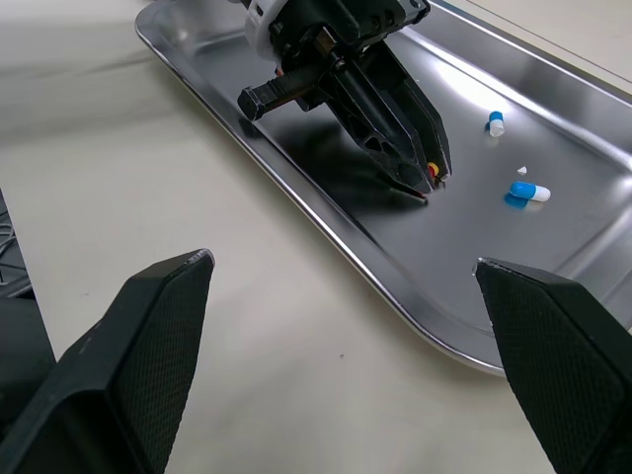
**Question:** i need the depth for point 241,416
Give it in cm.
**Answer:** 12.2

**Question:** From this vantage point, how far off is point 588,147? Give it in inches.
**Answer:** 8.9

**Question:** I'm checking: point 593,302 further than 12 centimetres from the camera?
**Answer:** No

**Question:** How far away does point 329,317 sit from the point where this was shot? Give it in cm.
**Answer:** 14.6

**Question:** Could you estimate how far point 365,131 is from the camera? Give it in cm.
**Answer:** 17.9

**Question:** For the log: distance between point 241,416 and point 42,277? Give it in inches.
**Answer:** 3.8

